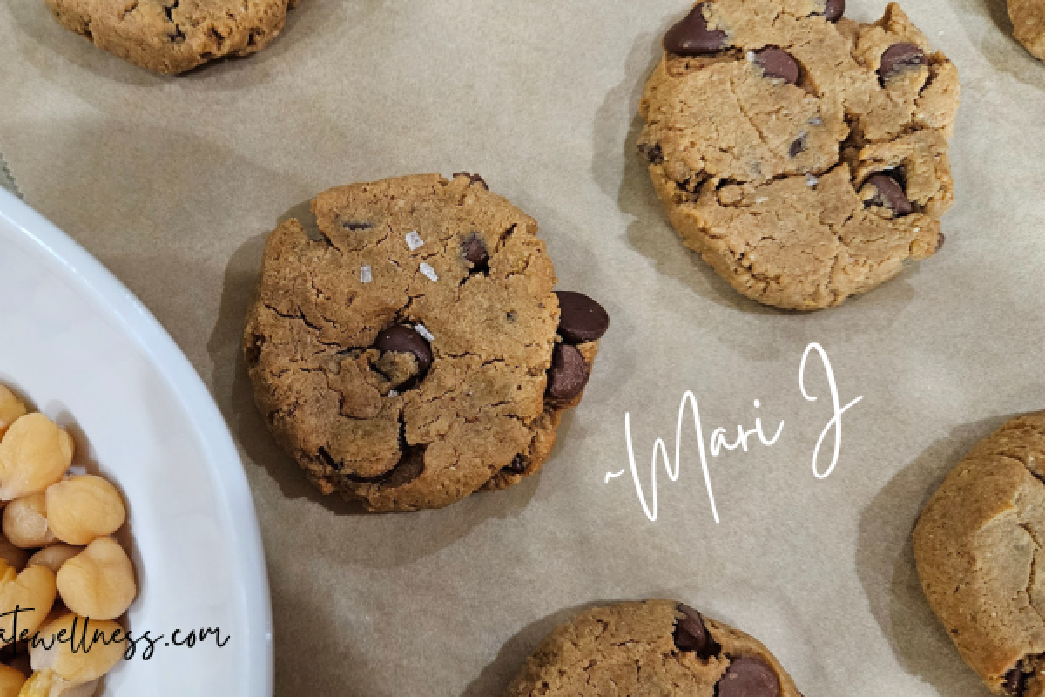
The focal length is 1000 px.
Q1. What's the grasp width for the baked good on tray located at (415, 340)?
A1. around 6.0 centimetres

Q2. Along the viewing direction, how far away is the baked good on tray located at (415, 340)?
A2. around 17.4 centimetres

